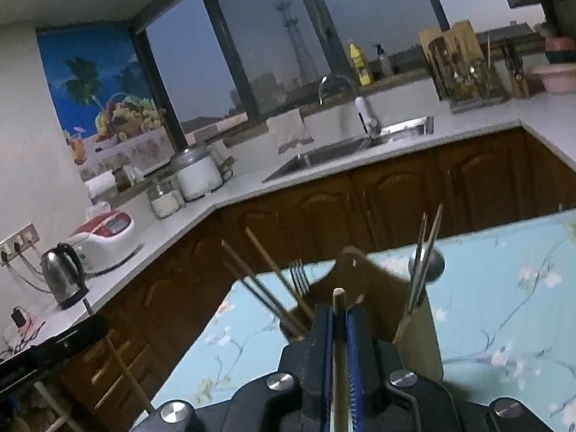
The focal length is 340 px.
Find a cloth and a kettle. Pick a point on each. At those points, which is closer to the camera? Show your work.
Cloth: at (289, 129), depth ≈ 192.1 cm
Kettle: at (60, 263), depth ≈ 96.4 cm
Comparison: 96.4 < 192.1
Answer: kettle
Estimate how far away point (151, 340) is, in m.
1.124
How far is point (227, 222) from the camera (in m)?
1.653
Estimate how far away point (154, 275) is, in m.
1.225
